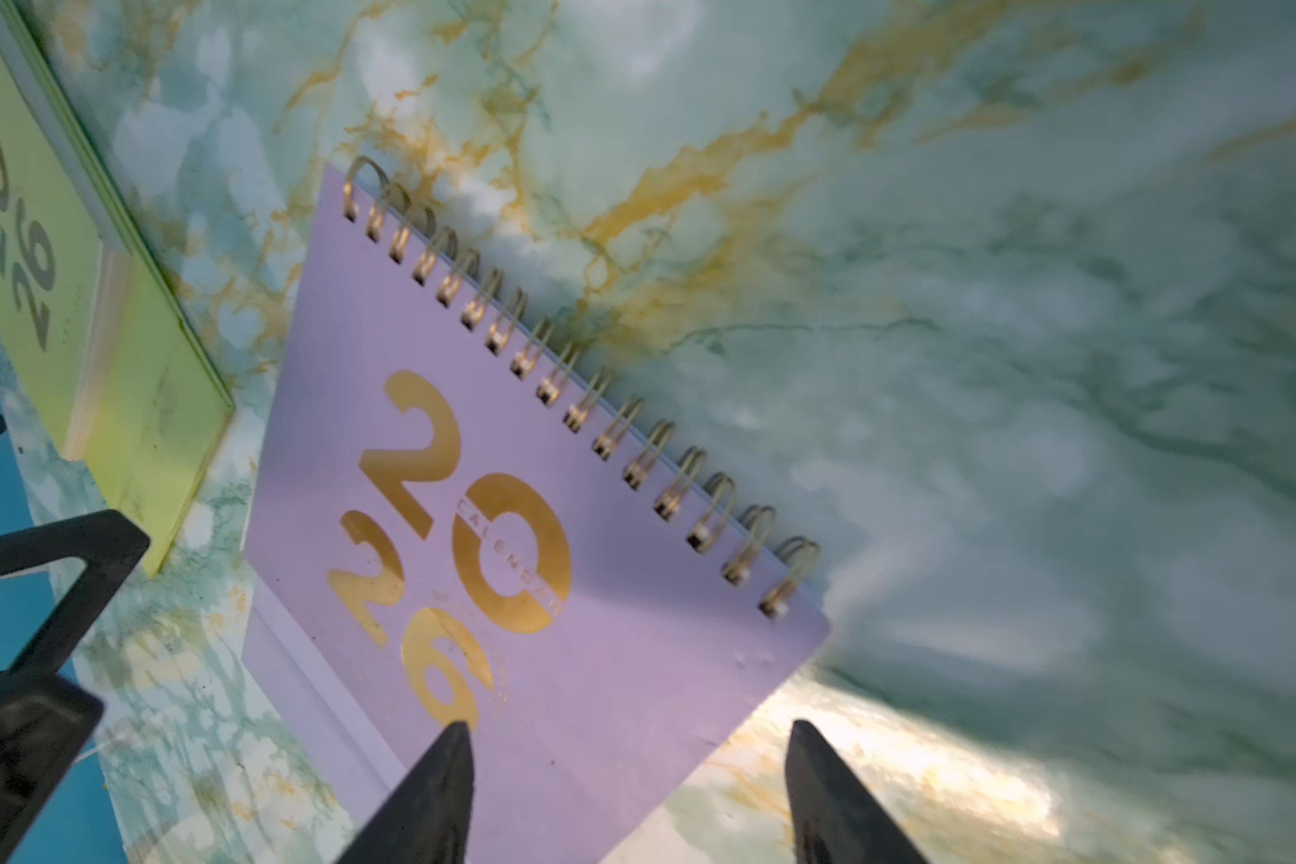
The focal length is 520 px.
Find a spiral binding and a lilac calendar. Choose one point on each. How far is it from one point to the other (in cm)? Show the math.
Spiral binding: pixel (443, 243), depth ≈ 12.7 cm
Lilac calendar: pixel (521, 576), depth ≈ 11.9 cm
Offset across the image ≈ 7.7 cm
Depth offset = 12.7 - 11.9 = 0.8 cm
Straight-line distance = √(offset across the image² + depth offset²) = √(7.7² + 0.8²) = 7.7 cm
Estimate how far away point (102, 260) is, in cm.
20.7
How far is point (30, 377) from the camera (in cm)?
28.0
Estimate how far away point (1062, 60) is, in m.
0.071
